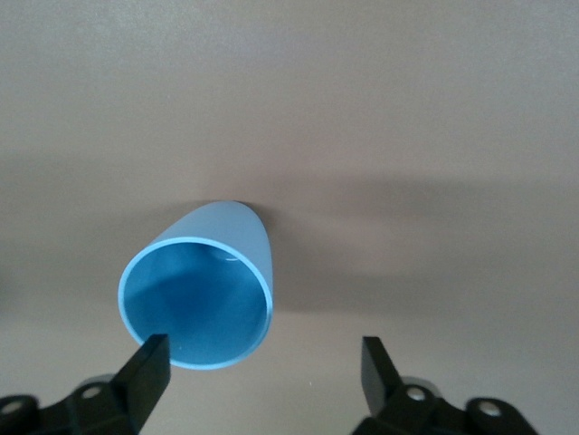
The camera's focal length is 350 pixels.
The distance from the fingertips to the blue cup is 0.092 m.
